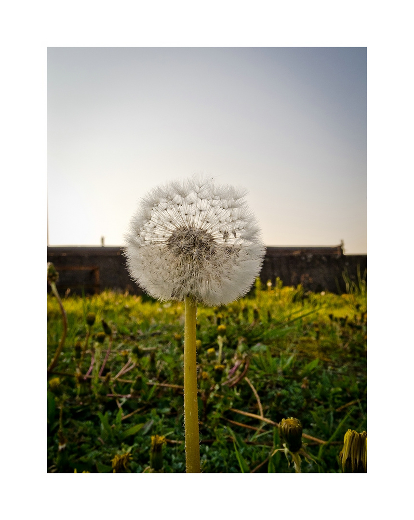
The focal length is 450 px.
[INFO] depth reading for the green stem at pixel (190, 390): 13.6cm
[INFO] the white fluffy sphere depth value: 14.4cm
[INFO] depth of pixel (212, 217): 15.1cm
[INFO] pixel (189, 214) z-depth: 15.0cm
